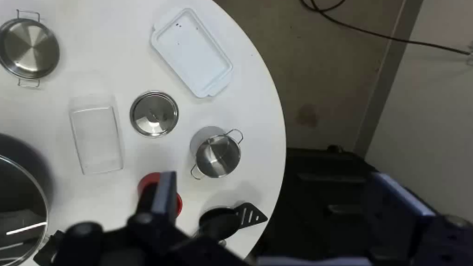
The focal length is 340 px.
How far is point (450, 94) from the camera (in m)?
1.404
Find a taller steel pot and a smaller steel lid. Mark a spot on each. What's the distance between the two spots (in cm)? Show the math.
Taller steel pot: at (218, 156), depth ≈ 66.7 cm
Smaller steel lid: at (154, 114), depth ≈ 67.4 cm
Difference in the image plane ≈ 15.1 cm
Depth difference = 67.4 - 66.7 = 0.7 cm
Total distance = √(difference in the image plane² + depth difference²) = √(15.1² + 0.7²) = 15.1 cm
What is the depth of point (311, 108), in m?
1.727
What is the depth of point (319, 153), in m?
1.484
